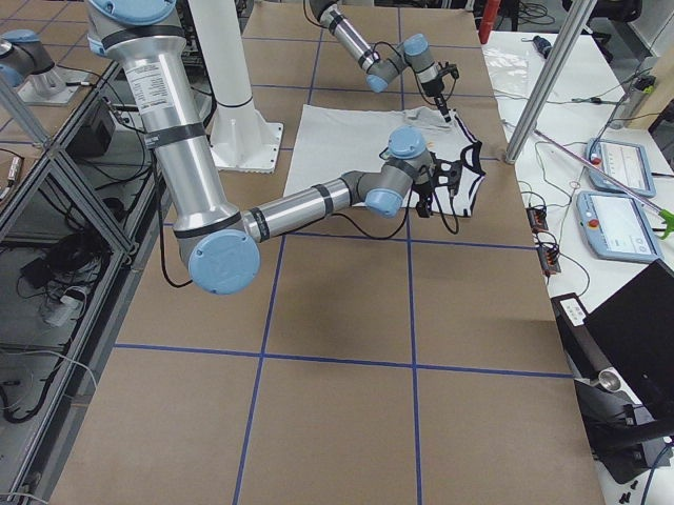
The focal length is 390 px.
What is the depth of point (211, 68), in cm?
117.7
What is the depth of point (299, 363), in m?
1.01
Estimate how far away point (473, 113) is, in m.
1.63
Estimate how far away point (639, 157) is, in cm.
159.4
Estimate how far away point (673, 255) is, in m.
1.34
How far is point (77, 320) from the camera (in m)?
1.86
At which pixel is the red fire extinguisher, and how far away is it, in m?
(488, 16), 2.030 m
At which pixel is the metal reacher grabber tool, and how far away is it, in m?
(663, 216), 1.337 m
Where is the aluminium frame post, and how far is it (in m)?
(559, 63), 1.117 m
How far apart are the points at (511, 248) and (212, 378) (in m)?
0.95
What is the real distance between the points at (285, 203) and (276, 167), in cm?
60.3
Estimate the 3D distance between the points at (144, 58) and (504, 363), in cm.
102.2
